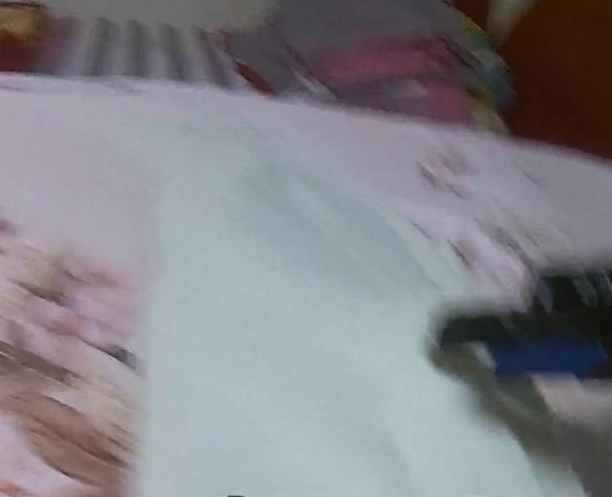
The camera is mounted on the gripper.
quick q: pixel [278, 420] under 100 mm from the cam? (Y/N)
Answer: N
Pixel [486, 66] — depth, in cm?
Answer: About 148.8 cm
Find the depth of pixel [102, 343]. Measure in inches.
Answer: About 10.8 in
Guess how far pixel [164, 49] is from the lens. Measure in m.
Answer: About 1.611 m
